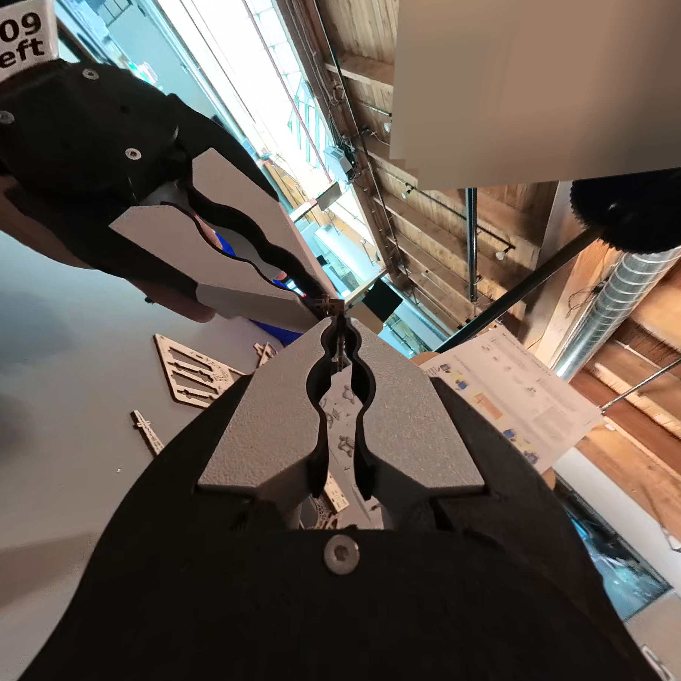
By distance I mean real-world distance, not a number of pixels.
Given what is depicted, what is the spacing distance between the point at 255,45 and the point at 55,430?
636.1cm

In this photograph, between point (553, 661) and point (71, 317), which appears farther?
point (71, 317)

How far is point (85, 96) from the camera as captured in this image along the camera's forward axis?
0.13 m

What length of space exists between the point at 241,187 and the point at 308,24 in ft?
18.63

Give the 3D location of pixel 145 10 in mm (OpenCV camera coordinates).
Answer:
(-2594, -4372, 4093)

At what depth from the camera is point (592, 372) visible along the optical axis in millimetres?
4272

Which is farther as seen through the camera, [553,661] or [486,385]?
[486,385]

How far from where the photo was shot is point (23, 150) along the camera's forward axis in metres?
0.12

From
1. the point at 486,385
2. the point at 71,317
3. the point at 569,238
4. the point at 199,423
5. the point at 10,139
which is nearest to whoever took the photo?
the point at 199,423

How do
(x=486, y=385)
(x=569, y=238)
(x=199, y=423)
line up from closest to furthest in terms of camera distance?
(x=199, y=423) < (x=486, y=385) < (x=569, y=238)

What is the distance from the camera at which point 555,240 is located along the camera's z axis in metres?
2.12

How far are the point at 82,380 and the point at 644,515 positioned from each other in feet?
23.67

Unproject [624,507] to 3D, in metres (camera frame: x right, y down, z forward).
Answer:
(4.589, 2.710, 4.765)

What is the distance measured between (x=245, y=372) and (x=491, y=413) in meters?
0.48

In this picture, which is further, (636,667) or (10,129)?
(10,129)

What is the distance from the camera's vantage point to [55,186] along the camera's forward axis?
117 millimetres

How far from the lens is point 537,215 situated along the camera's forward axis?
3.47 metres

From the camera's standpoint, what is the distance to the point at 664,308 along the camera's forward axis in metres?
2.68

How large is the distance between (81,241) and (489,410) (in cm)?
64.8

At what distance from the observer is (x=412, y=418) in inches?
3.13

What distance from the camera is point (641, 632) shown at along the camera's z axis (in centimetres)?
426.7

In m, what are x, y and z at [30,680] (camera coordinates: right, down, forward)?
(-0.042, 0.046, 0.040)

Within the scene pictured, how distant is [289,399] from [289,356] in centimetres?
2.1
